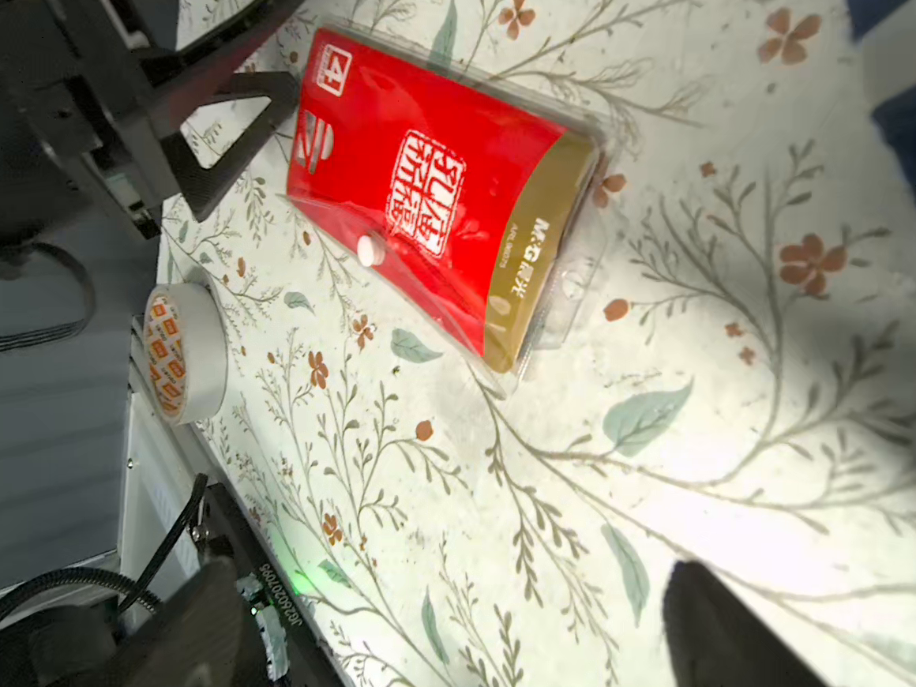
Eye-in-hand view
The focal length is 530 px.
From the gripper's perspective, how far above or below its aim is the red packet at <422, 178>?
Options: up 3.2cm | down 3.2cm
-> up 3.2cm
how much further forward from the fingertips to the red packet at <422, 178>
Options: 7.3cm | 13.4cm
-> 13.4cm
Does the red packet at <422, 178> appear on the right-hand side relative to the gripper?
Options: Yes | No
-> No
